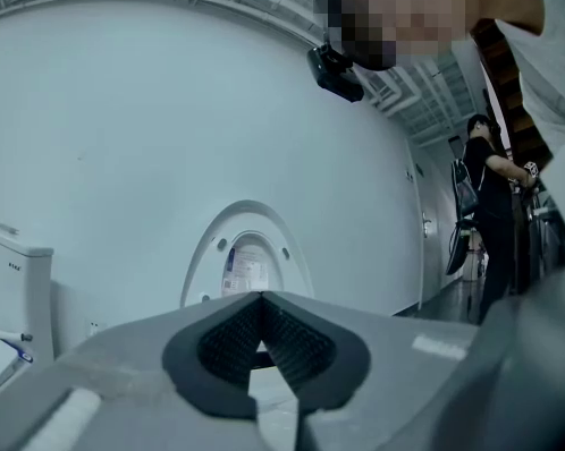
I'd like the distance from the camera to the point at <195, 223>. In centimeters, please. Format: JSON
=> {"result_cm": 55.3}
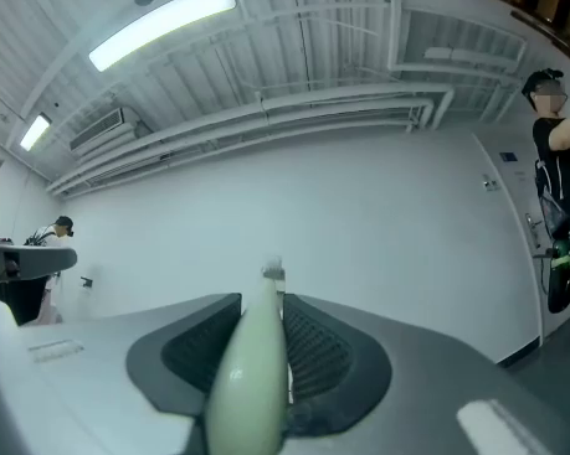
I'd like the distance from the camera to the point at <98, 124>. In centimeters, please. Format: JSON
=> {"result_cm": 126.6}
